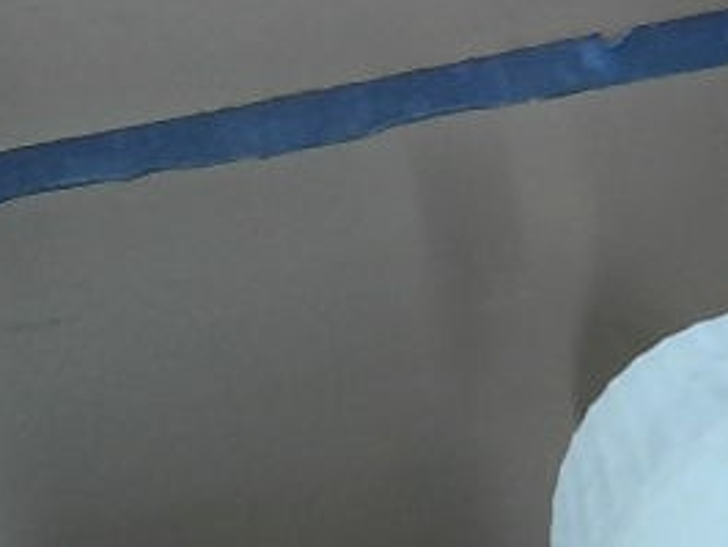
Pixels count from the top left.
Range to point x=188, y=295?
0.25 m
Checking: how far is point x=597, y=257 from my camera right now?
0.25 m
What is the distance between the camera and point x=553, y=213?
0.25 m
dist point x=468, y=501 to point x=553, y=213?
0.06 m
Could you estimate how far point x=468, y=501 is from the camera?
0.25 m
